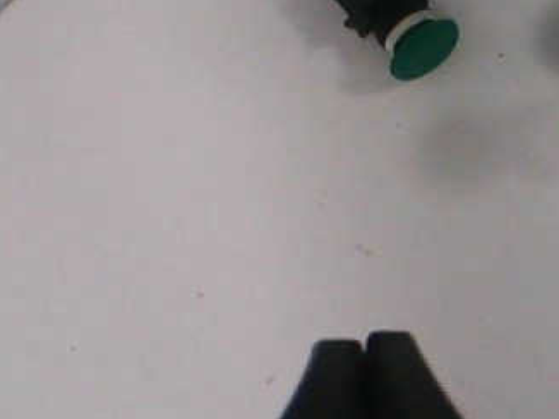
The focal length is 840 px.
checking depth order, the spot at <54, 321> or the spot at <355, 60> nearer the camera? The spot at <355, 60> is the nearer one.
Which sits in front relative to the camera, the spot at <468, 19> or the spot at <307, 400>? Pretty sure it's the spot at <307, 400>.
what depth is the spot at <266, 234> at Roughly 446 mm from the viewpoint.
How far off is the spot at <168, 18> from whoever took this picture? I'd say 473 mm.
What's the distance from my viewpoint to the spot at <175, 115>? Its depth is about 470 mm.
